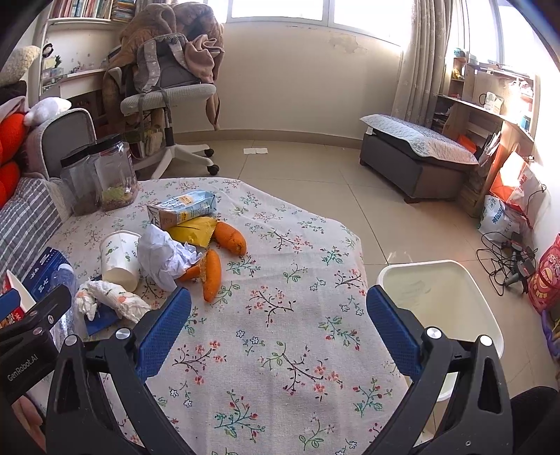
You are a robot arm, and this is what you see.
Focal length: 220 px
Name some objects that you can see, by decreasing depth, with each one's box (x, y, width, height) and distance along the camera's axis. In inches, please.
1. gray office chair: [120, 84, 99, 95]; 52.0 in
2. gray storage ottoman: [360, 132, 112, 70]; 35.4 in
3. clear plastic jar: [93, 134, 45, 77]; 14.7 in
4. white trash bin: [377, 260, 127, 141]; 13.1 in
5. yellow snack wrapper: [164, 217, 53, 31]; 12.5 in
6. orange carrot: [213, 221, 34, 35]; 12.2 in
7. orange carrot: [200, 250, 22, 53]; 10.4 in
8. orange carrot: [179, 261, 22, 20]; 10.0 in
9. crumpled white tissue: [137, 224, 65, 68]; 8.8 in
10. white paper cup: [100, 230, 41, 62]; 8.4 in

